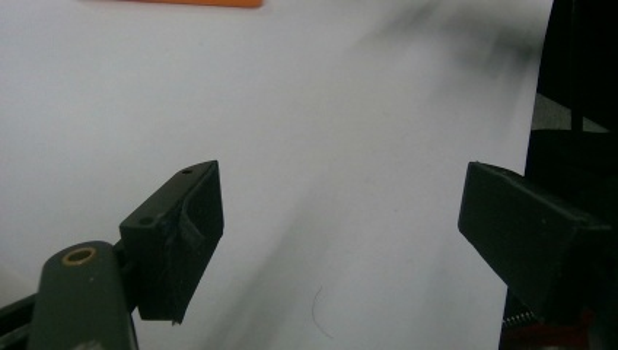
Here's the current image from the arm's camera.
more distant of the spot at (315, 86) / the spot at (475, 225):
spot at (315, 86)
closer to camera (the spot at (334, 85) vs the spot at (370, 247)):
spot at (370, 247)
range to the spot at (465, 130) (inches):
9.3
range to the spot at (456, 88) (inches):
10.4
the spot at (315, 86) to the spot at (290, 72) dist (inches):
0.9
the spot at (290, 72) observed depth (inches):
9.4
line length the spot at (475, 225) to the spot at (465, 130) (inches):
6.5
